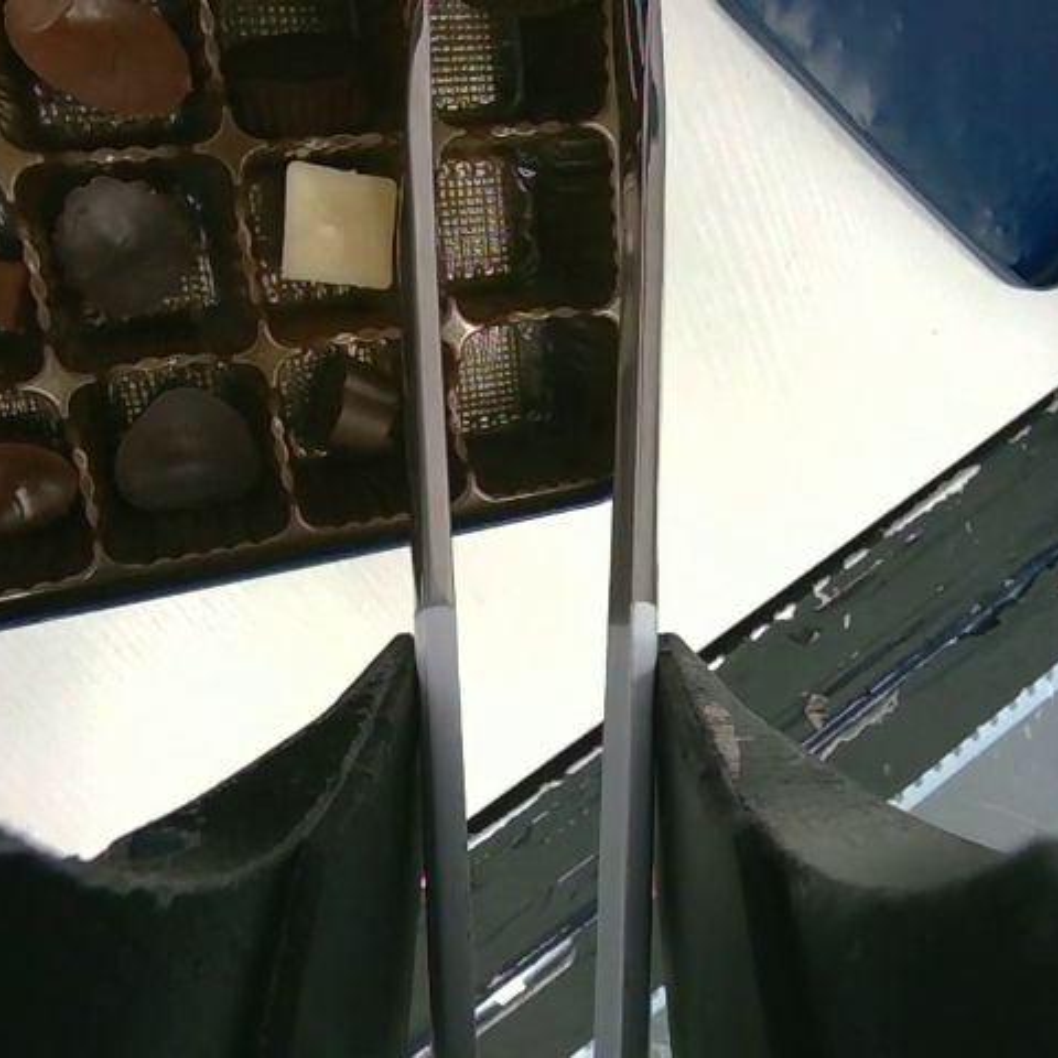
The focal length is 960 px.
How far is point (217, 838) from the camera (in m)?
0.073
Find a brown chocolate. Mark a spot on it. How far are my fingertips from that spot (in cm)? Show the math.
Where the fingertips would meet: pixel (540, 652), depth ≈ 14.9 cm
Brown chocolate: pixel (100, 45), depth ≈ 20.1 cm
Ahead = object depth - fingertip depth = 20.1 - 14.9 = 5.2 cm
Right of the fingertips ≈ -9.4 cm
Down from the fingertips ≈ -12.2 cm
Total distance = √(ahead² + right² + down²) = √(5.2² + (-9.4)² + (-12.2)²) = 16.3 cm
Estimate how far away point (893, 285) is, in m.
0.323
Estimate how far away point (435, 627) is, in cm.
12.9
